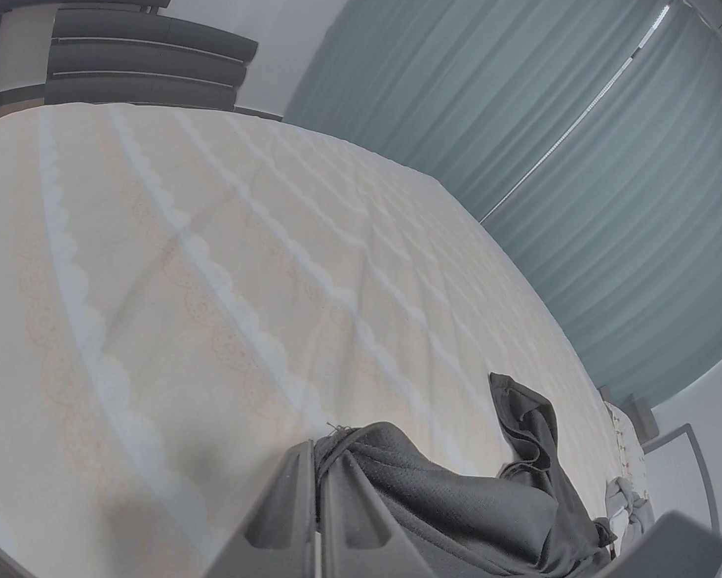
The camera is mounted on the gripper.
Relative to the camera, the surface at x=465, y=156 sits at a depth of 54 in.
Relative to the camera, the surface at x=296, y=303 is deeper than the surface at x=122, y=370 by 3 in.
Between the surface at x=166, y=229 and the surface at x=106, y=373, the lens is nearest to the surface at x=106, y=373.
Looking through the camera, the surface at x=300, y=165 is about 13 in away.
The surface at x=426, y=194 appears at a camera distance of 29 in.
